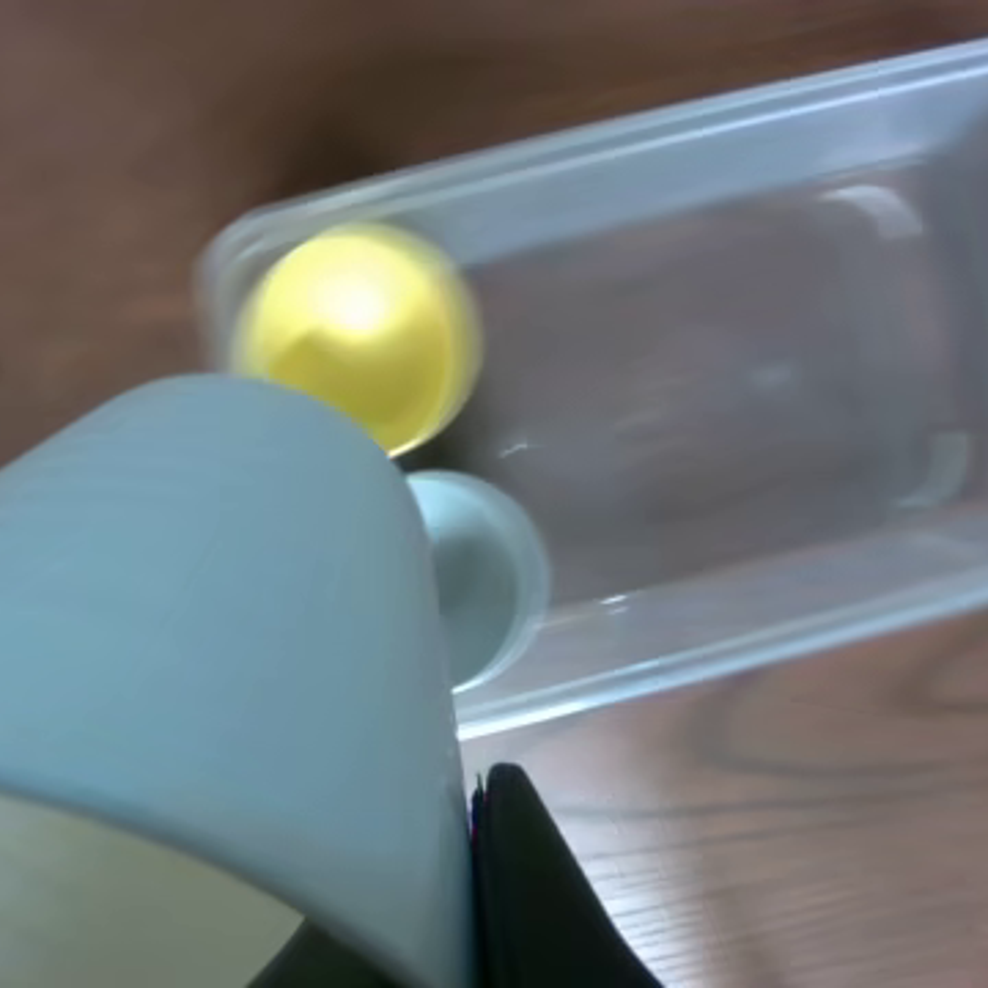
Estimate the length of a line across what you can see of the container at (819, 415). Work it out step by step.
Actual size ≈ 19.2 cm
Edges: (650, 112), (786, 656)
Size in the image = √((786 − 650)² + (656 − 112)²) = 561 px
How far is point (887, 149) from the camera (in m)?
0.38
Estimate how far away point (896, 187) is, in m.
0.40
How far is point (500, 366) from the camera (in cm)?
39.1
